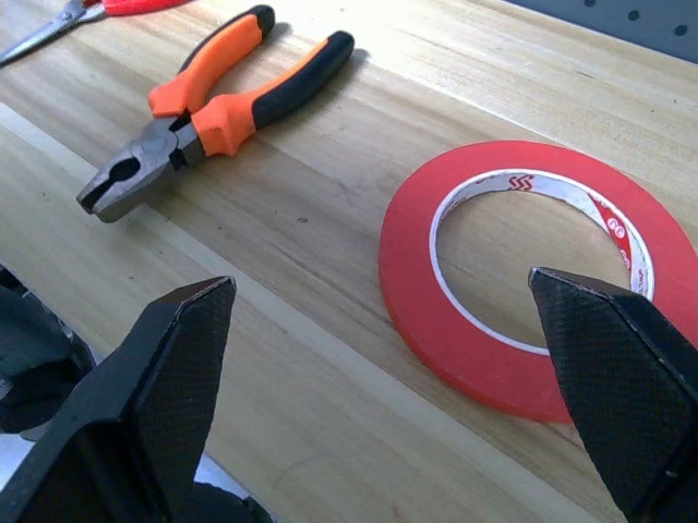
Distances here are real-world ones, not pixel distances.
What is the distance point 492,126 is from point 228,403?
17.0cm

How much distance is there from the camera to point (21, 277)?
6.47 inches

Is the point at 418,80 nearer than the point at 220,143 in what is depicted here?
No

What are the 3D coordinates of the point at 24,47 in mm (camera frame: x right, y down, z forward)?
(-183, -121, 242)

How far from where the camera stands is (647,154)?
0.192m

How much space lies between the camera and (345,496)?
0.399 feet

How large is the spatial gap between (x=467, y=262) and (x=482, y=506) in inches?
3.25

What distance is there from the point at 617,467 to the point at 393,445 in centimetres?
6.9

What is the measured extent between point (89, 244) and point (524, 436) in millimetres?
172

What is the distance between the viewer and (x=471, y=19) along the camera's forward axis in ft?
0.852

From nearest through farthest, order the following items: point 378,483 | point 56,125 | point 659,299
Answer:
point 378,483
point 659,299
point 56,125

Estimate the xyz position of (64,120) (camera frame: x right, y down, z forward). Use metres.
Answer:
(-0.139, -0.069, 0.211)

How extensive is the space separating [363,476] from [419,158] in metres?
0.133

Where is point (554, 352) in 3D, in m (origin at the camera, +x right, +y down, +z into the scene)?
(0.045, 0.020, 0.092)

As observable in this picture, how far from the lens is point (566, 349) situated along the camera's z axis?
8.6 centimetres

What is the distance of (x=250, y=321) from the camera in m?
0.151

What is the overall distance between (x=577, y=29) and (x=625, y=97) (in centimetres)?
6.4

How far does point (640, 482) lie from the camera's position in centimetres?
6.5

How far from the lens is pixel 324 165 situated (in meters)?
0.193

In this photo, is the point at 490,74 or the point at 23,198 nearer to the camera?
the point at 23,198

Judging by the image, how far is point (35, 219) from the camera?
177 mm

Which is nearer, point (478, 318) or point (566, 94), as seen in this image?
point (478, 318)

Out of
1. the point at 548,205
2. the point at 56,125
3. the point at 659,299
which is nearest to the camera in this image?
the point at 659,299
